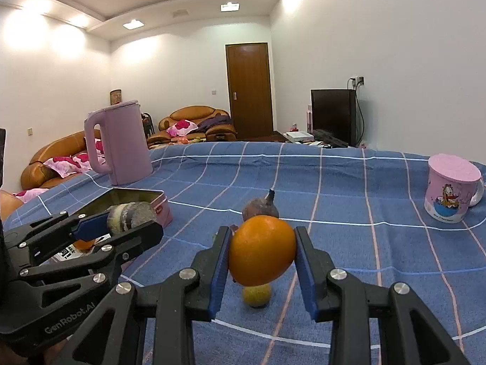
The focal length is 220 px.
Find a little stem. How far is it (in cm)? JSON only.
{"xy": [261, 208], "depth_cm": 27.6}
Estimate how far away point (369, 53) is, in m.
1.272
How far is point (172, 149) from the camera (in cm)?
59.1
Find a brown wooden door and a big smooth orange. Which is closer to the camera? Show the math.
Brown wooden door: at (249, 90), depth ~ 429.6 cm
Big smooth orange: at (262, 251), depth ~ 9.6 cm
Comparison: 9.6 < 429.6
Closer: big smooth orange
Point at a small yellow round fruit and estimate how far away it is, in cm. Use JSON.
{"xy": [256, 295], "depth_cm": 17.1}
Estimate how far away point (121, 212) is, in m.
0.133
